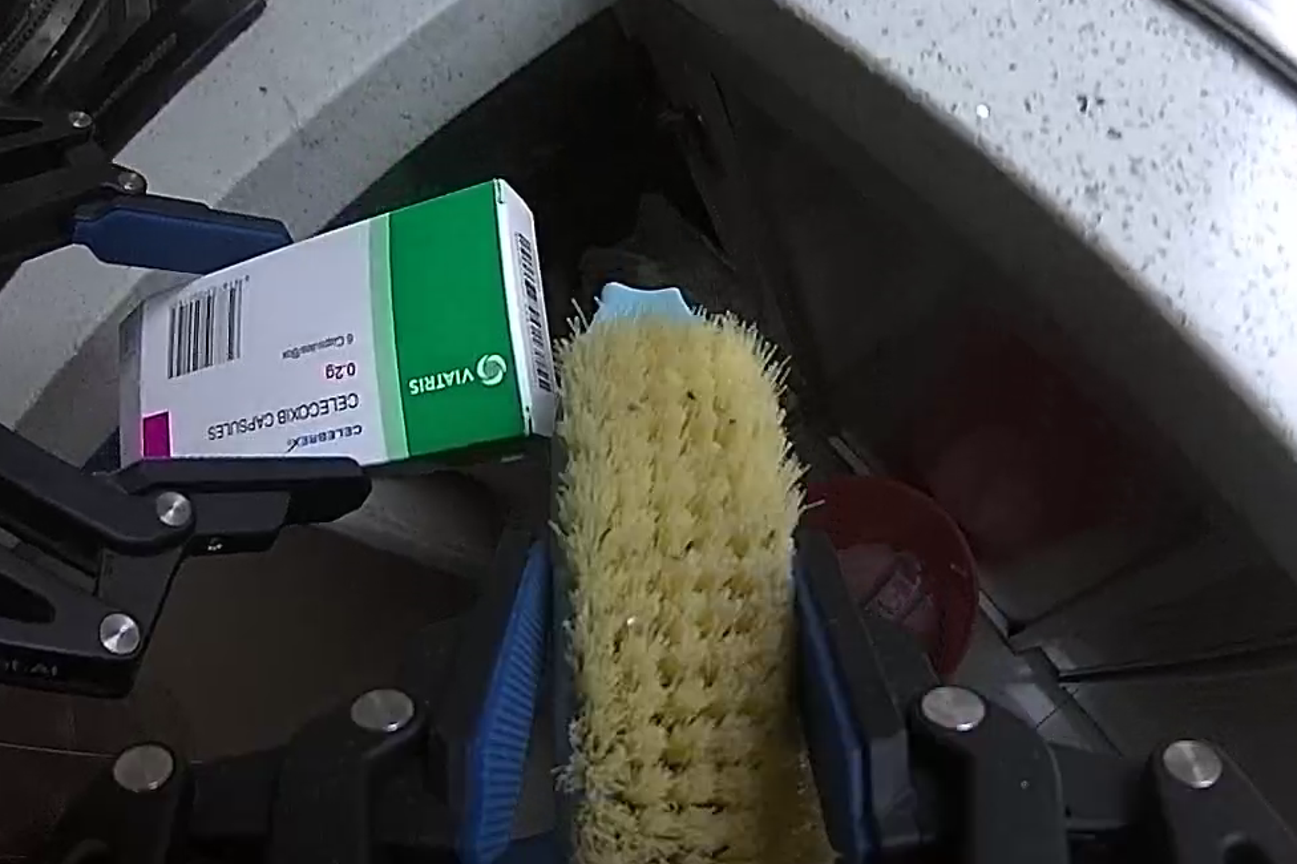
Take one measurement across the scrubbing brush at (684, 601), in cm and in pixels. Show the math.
Physical size ≈ 3.2 cm
Edge pixels: (568, 610), (792, 594)
Apparent size = √((792 - 568)² + (610 - 594)²) = 225 px
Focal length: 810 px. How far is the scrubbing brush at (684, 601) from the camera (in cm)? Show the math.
Distance = focal length · physical size / apparent size = 810 · 3.2 / 225 = 11.5 cm
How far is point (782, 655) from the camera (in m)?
0.104
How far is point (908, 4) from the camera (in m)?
0.221
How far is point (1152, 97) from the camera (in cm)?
18.5
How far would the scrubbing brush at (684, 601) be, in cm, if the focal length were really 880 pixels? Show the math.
Distance = focal length · physical size / apparent size = 880 · 3.2 / 225 = 12.5 cm
